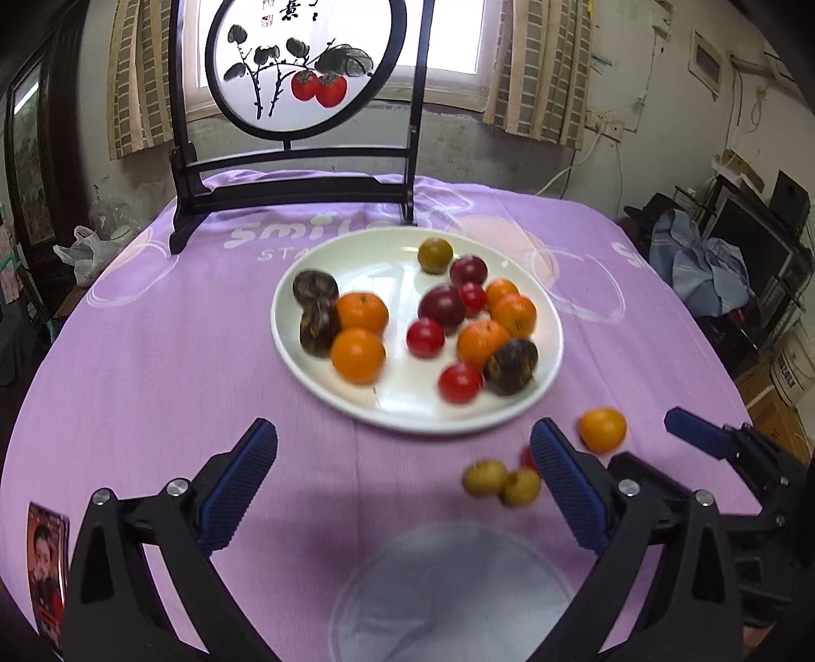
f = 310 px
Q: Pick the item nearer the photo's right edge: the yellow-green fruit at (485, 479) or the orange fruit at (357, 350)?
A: The yellow-green fruit
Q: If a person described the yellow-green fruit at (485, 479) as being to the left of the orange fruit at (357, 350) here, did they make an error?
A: Yes
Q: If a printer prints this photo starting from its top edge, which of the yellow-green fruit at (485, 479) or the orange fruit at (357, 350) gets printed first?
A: The orange fruit
